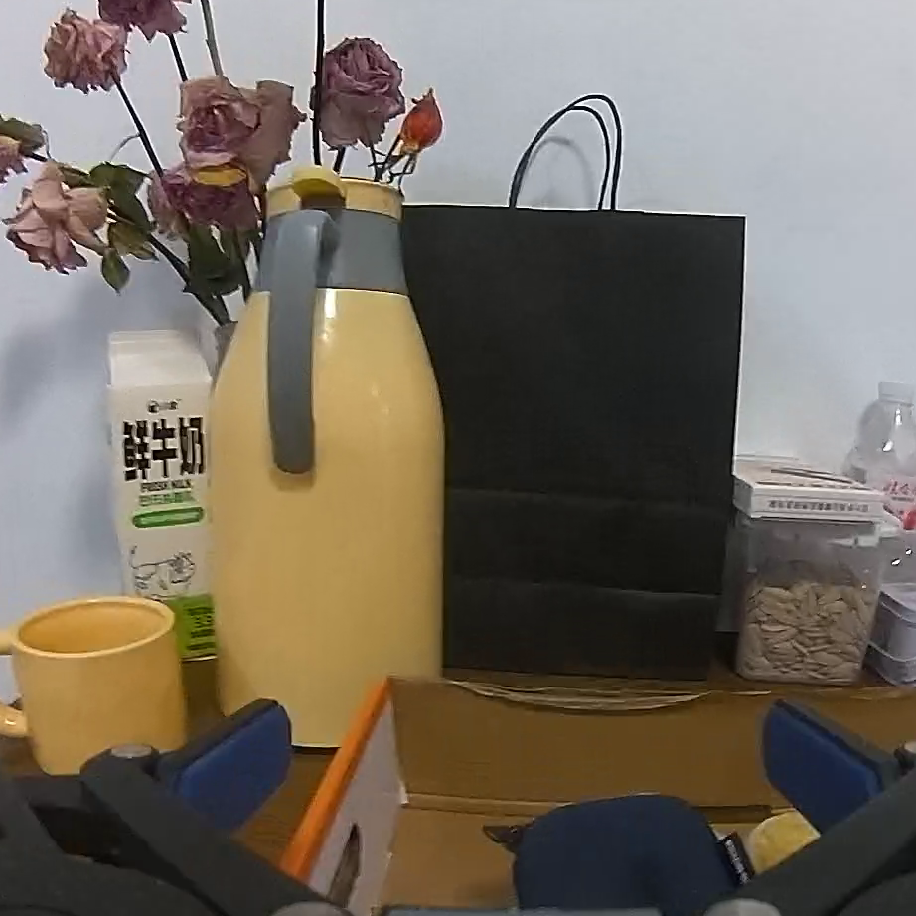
1. I'd like to know which is nearer the camera: the black paper bag or the yellow jug.
yellow jug
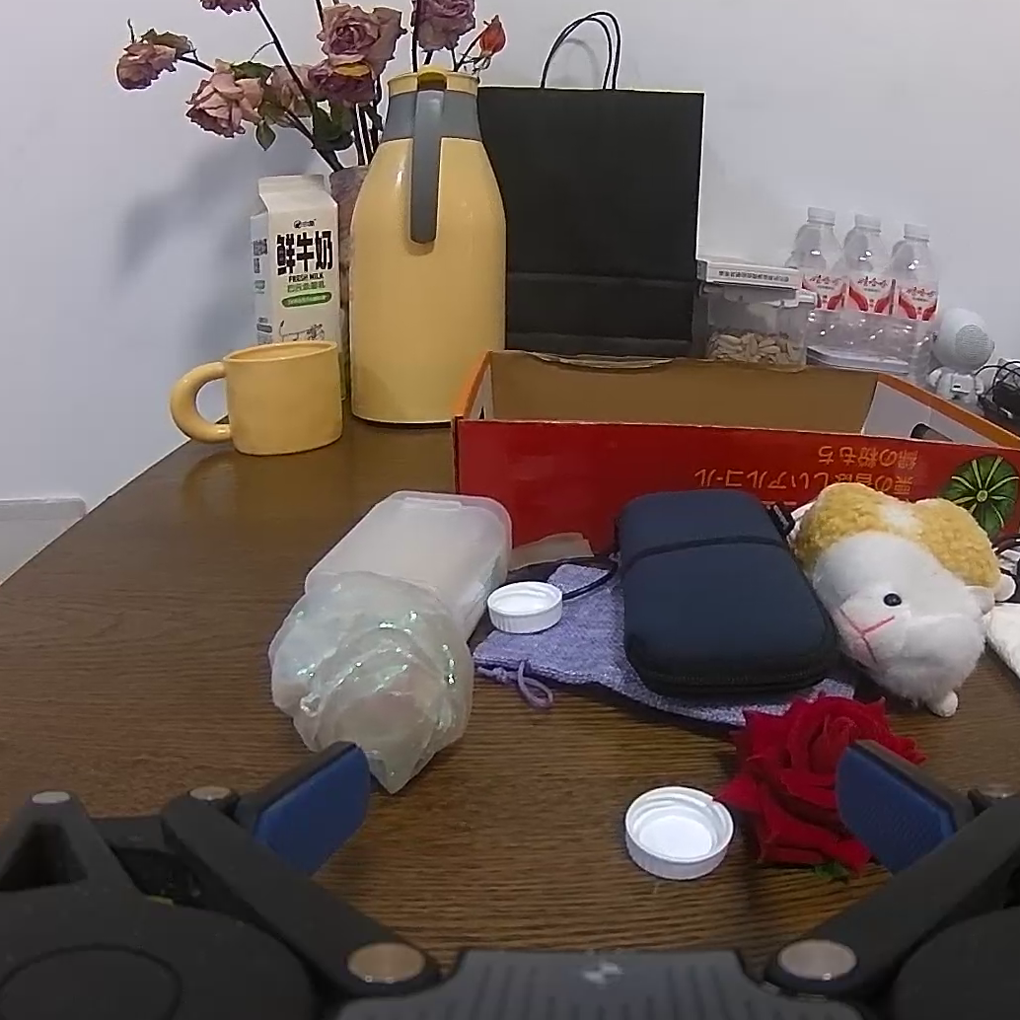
2. I'd like to know which is nearer the camera: the cardboard box at column 561, row 439 or the yellow jug.
cardboard box
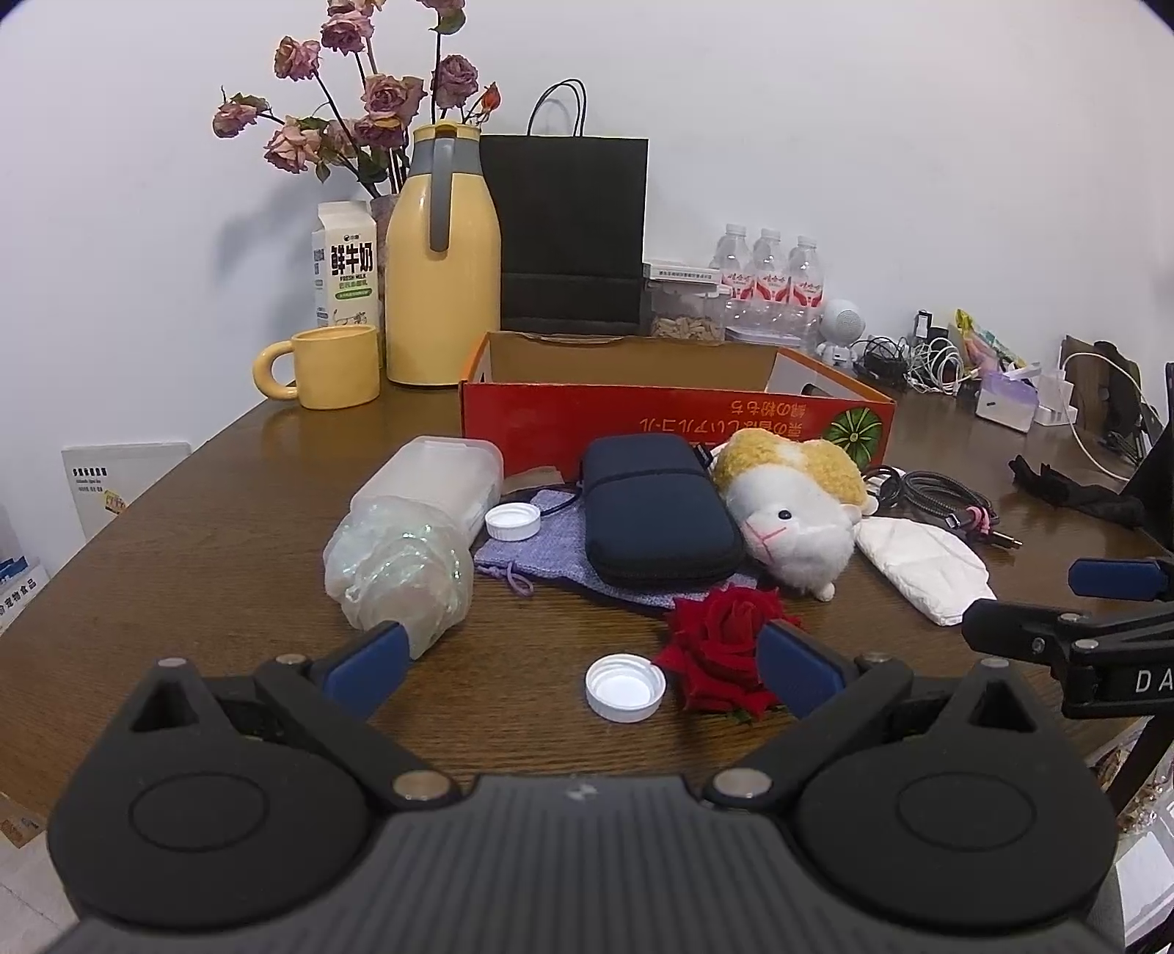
3. I'd like to know which is nearer the camera: the yellow jug or the cardboard box at column 536, row 395.
cardboard box
